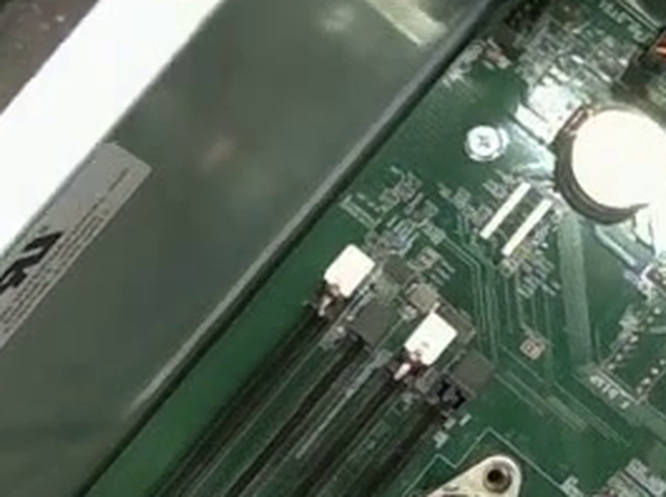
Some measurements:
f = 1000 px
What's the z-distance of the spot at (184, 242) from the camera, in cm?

roughly 14.5 centimetres

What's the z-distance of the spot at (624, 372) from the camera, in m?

roughly 0.203 metres

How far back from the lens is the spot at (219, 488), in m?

roughly 0.203 metres

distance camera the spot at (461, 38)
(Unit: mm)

roughly 211 millimetres

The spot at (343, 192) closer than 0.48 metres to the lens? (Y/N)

Y

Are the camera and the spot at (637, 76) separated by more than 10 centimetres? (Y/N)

Y

